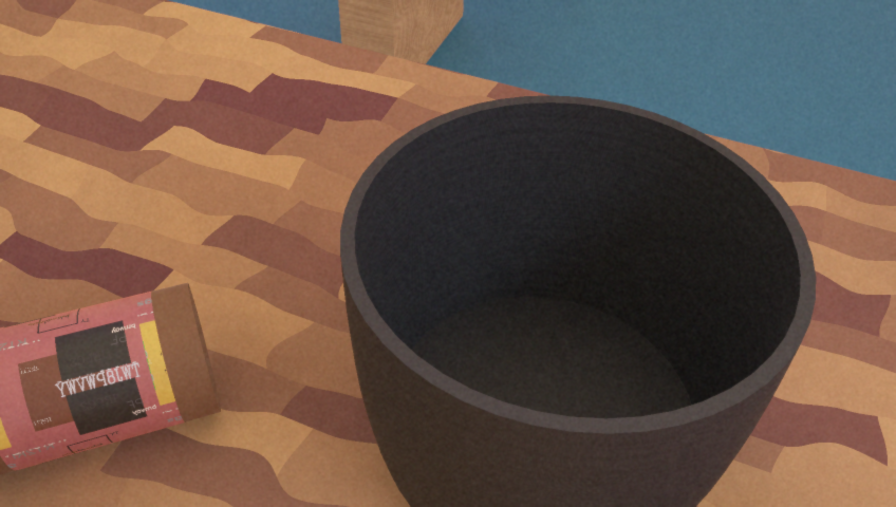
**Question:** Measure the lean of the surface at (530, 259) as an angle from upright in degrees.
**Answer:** Around 8°

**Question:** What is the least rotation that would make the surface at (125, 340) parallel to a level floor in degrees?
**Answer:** Around 19°

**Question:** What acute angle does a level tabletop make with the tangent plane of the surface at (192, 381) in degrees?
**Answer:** Around 65°

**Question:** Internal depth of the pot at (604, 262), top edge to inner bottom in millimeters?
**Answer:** Around 111mm

